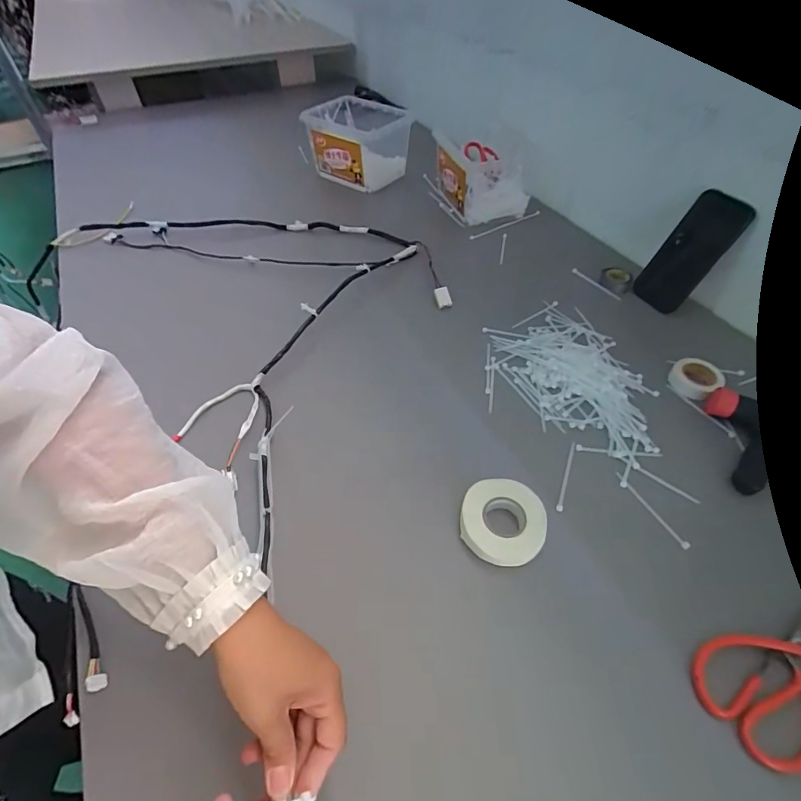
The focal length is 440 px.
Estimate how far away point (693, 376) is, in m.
0.561
